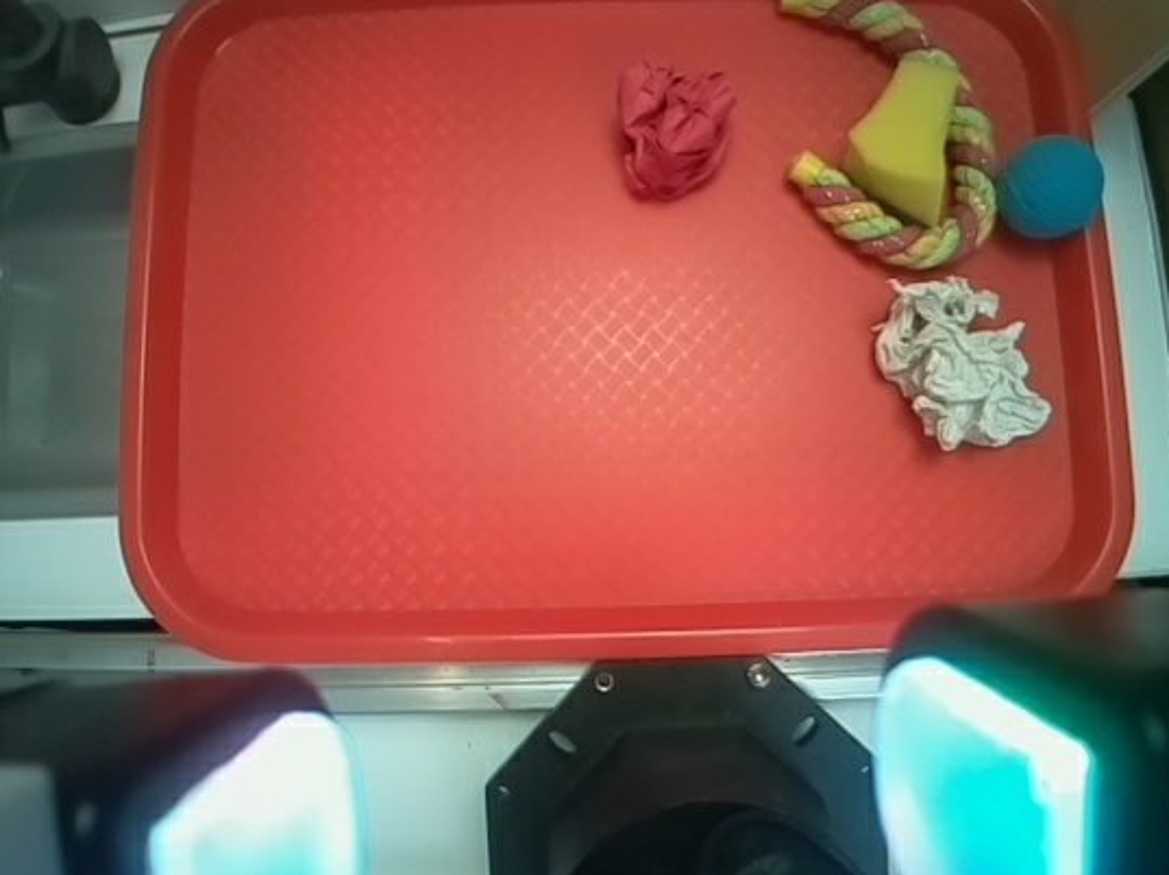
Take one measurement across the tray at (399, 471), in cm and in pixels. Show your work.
Real size ≈ 41.2 cm
Edge pixels: (127, 312), (1111, 289)
Apparent size = √((1111 − 127)² + (312 − 289)²) = 984 px
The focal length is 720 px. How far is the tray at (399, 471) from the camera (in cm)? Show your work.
Depth = focal length × real size / apparent size = 720 × 41.2 / 984 = 30.1 cm
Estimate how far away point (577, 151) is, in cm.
30.8
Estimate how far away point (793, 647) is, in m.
0.279
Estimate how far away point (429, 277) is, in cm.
30.3
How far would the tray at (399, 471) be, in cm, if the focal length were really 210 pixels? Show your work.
Depth = focal length × real size / apparent size = 210 × 41.2 / 984 = 8.8 cm
